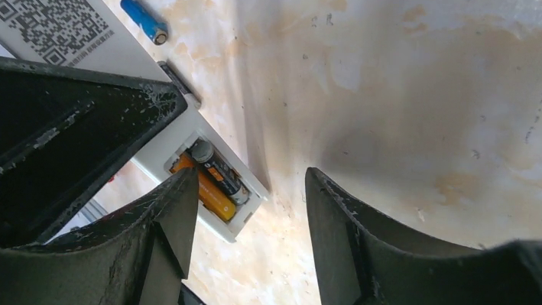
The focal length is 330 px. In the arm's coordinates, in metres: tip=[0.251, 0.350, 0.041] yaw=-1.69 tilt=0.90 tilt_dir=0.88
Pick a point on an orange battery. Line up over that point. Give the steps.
Orange battery: pixel (216, 202)
Where the gripper would land: (287, 155)
Error right in the picture ~ -0.015 m
Error up in the picture ~ -0.020 m
Picture right, in the arm's axes = (cos(yaw), sin(yaw)) = (cos(-1.69), sin(-1.69)) = (-0.119, -0.993)
Picture up, in the arm's axes = (-sin(yaw), cos(yaw)) = (0.993, -0.119)
Move = error right * picture right + error up * picture up = -0.015 * (-0.119, -0.993) + (-0.020) * (0.993, -0.119) = (-0.018, 0.017) m
Target = tip + move = (0.251, 0.350) + (-0.018, 0.017) = (0.233, 0.367) m
Distance to move = sqrt((-0.018)**2 + 0.017**2) = 0.025 m
Lined up to begin with (within 0.02 m)? 0.025 >= 0.02, so no
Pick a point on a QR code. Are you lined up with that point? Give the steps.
QR code: pixel (45, 11)
Where the gripper would land: (287, 155)
Error right in the picture ~ -0.040 m
Error up in the picture ~ 0.070 m
Picture right, in the arm's axes = (cos(yaw), sin(yaw)) = (cos(-1.69), sin(-1.69)) = (-0.119, -0.993)
Picture up, in the arm's axes = (-sin(yaw), cos(yaw)) = (0.993, -0.119)
Move = error right * picture right + error up * picture up = -0.040 * (-0.119, -0.993) + 0.070 * (0.993, -0.119) = (0.074, 0.031) m
Target = tip + move = (0.251, 0.350) + (0.074, 0.031) = (0.325, 0.381) m
Distance to move = sqrt(0.074**2 + 0.031**2) = 0.080 m
Lined up (within 0.02 m)? 0.080 >= 0.02, so no
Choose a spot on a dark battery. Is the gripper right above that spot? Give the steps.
Dark battery: pixel (205, 156)
Where the gripper would land: (287, 155)
Error right in the picture ~ -0.021 m
Error up in the picture ~ 0.004 m
Picture right, in the arm's axes = (cos(yaw), sin(yaw)) = (cos(-1.69), sin(-1.69)) = (-0.119, -0.993)
Picture up, in the arm's axes = (-sin(yaw), cos(yaw)) = (0.993, -0.119)
Move = error right * picture right + error up * picture up = -0.021 * (-0.119, -0.993) + 0.004 * (0.993, -0.119) = (0.006, 0.020) m
Target = tip + move = (0.251, 0.350) + (0.006, 0.020) = (0.257, 0.370) m
Distance to move = sqrt(0.006**2 + 0.020**2) = 0.021 m
Lined up (within 0.02 m)? 0.021 >= 0.02, so no
